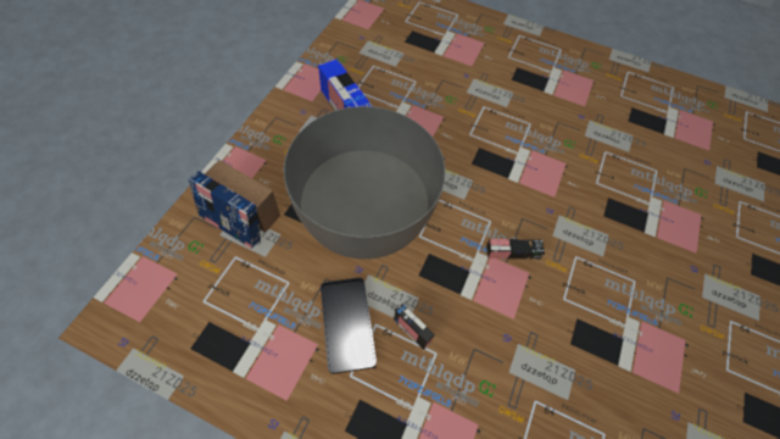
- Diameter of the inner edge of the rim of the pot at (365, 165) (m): 0.214
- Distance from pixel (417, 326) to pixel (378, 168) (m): 0.270
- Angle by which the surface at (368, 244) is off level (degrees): 86
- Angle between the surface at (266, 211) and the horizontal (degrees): 90
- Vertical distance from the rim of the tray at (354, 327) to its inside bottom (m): 0.008
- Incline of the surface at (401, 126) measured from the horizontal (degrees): 86
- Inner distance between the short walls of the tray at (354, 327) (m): 0.115
